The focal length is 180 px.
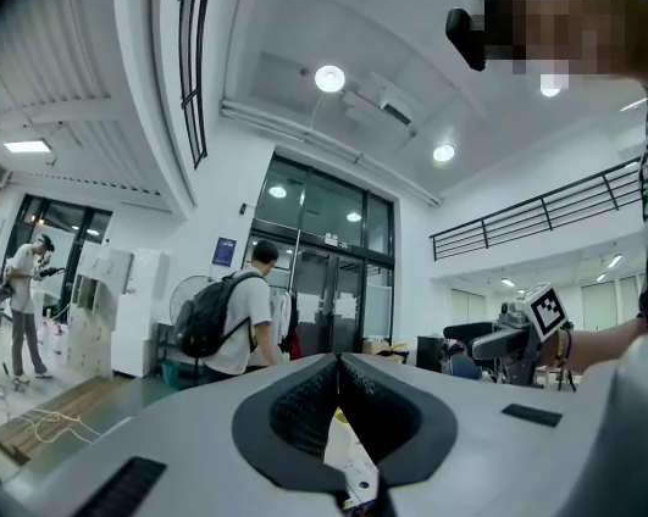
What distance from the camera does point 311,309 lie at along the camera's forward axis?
3804 millimetres

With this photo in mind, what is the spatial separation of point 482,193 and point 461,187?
34.83 inches

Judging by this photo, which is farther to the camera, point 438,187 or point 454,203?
point 438,187

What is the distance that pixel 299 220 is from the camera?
163.59 inches

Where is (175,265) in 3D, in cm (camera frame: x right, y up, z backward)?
(-242.0, -8.8, -258.6)

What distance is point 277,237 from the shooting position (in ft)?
12.43

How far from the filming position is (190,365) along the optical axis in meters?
2.27

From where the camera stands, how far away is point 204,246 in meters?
2.85

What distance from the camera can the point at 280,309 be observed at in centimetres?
288.8

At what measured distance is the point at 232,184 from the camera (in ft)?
10.84

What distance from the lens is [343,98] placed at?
3.31 metres

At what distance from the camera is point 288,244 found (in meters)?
3.87

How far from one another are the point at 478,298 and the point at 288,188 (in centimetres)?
911.5

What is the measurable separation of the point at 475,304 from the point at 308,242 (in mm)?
7839

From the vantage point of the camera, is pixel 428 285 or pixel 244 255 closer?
pixel 244 255

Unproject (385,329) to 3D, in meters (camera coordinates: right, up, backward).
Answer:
(1.622, -1.916, -4.569)

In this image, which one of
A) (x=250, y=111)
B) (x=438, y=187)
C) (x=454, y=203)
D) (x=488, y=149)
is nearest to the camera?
(x=250, y=111)

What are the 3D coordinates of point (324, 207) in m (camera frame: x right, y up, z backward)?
(-0.006, 1.276, -4.568)

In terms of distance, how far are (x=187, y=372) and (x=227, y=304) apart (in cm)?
217.2

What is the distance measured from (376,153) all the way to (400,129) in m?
1.28

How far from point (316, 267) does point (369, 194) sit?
9.450 feet

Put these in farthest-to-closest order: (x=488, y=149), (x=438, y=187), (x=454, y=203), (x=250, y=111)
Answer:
1. (x=438, y=187)
2. (x=454, y=203)
3. (x=488, y=149)
4. (x=250, y=111)
